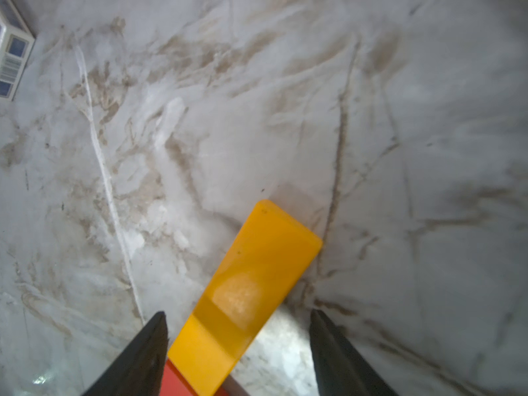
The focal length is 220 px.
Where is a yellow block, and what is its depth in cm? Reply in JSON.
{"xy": [274, 249], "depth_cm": 8.4}
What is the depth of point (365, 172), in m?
0.09
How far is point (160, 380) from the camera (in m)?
0.09
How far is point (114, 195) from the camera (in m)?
0.15
